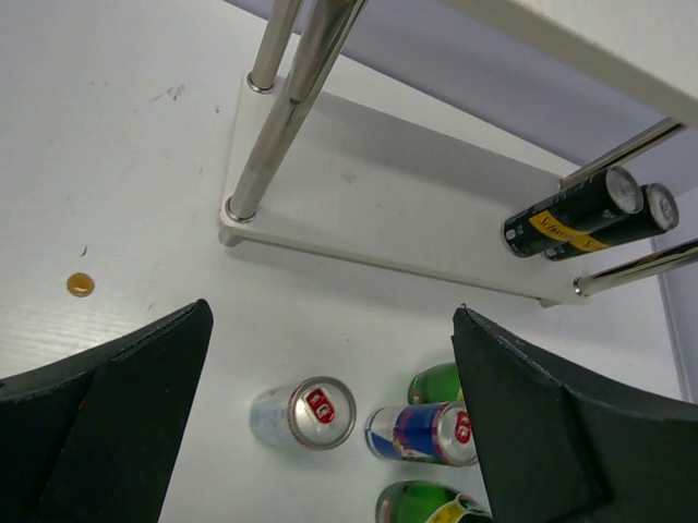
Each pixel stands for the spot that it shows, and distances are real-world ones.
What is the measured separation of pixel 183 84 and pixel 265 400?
374 millimetres

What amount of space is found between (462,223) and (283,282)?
0.750ft

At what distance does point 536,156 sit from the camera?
74.1 cm

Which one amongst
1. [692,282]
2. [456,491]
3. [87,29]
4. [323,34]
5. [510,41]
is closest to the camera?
[323,34]

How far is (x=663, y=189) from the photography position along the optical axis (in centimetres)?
45.8

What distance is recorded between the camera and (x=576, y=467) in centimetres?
6.9

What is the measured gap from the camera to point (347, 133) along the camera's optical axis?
49.3 cm

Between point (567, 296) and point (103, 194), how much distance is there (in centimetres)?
56.4

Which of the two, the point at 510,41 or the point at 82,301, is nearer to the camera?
the point at 82,301

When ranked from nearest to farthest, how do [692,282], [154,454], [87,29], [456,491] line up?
[154,454], [456,491], [87,29], [692,282]

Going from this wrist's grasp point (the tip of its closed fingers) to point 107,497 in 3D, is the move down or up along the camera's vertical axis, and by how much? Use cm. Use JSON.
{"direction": "down", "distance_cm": 3.1}

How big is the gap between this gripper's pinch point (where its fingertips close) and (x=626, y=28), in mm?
223

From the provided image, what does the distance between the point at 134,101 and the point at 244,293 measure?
24.6 centimetres

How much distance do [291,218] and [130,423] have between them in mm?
338

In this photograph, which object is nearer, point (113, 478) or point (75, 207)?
point (113, 478)

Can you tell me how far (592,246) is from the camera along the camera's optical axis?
0.507 metres

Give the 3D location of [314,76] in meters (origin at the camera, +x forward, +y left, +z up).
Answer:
(0.242, 0.019, 0.107)

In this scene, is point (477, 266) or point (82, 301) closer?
point (82, 301)

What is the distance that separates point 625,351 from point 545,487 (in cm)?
72.0

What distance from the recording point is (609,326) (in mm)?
672

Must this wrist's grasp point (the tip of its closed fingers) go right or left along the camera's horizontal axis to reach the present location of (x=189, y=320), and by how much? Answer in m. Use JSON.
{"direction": "left", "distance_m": 0.043}

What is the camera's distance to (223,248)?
0.453m

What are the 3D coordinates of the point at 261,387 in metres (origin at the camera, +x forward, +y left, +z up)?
(0.423, 0.085, -0.122)

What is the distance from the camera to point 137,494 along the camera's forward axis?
0.330 feet

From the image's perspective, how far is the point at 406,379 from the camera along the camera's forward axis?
49.2 centimetres

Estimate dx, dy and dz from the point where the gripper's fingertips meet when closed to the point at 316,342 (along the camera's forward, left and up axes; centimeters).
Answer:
(31.3, 2.7, -6.7)

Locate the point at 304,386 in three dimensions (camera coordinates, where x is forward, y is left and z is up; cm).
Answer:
(30.9, 3.1, -8.8)
